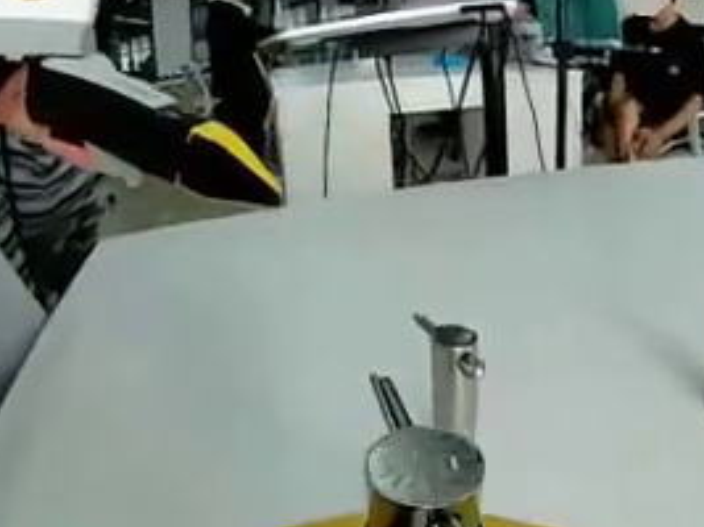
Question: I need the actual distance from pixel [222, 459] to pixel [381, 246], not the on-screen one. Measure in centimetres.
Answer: Roughly 22.5cm.

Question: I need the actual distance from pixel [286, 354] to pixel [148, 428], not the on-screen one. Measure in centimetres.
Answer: Roughly 7.9cm.

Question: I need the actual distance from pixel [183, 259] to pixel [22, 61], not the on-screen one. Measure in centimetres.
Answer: Roughly 22.0cm.

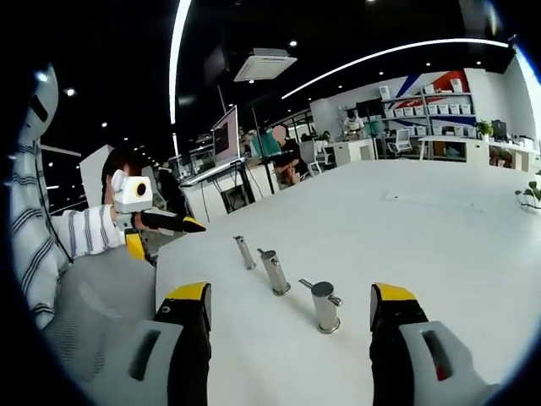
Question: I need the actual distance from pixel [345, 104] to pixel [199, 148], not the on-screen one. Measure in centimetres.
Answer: Roughly 471.6cm.

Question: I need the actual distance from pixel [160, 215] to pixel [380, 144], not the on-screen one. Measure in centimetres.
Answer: Roughly 507.7cm.

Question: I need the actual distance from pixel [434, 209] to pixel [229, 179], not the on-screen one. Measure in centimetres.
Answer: Roughly 184.2cm.

